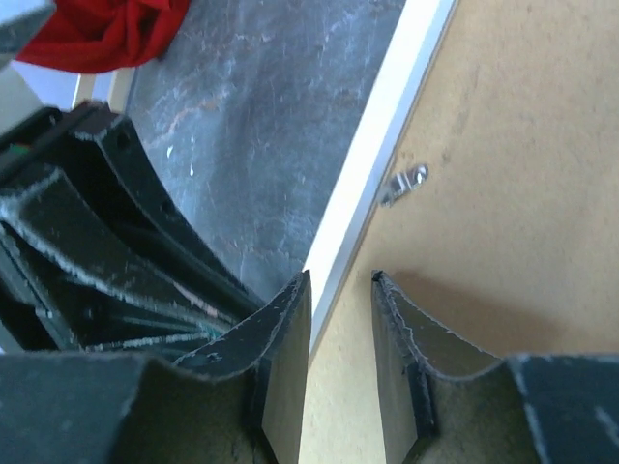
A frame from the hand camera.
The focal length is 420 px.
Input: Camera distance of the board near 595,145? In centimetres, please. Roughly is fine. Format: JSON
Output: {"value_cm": 11}
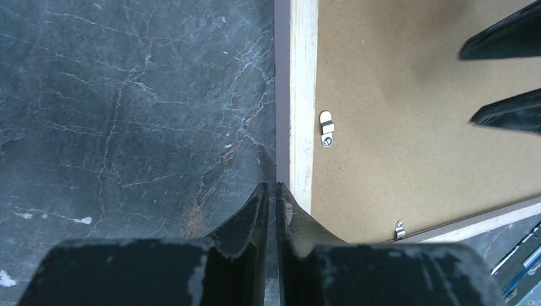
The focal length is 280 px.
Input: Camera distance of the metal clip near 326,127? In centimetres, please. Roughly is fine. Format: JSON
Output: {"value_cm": 17}
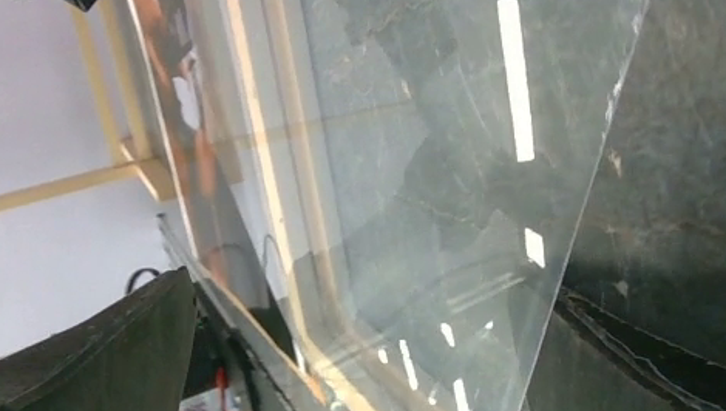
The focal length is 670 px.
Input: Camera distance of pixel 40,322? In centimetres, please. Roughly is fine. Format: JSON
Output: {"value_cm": 84}
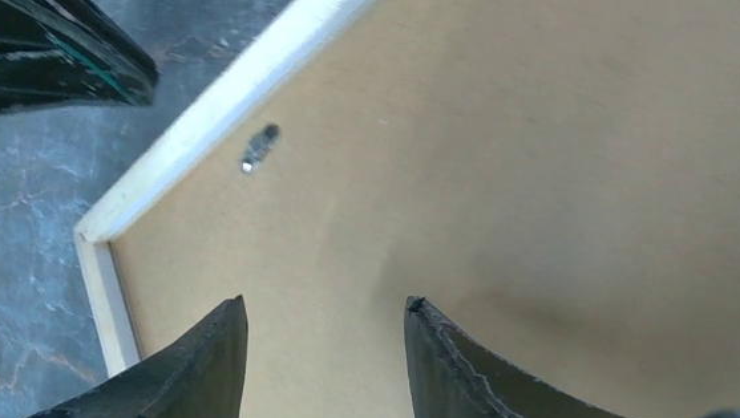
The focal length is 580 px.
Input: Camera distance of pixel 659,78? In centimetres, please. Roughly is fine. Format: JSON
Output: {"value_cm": 14}
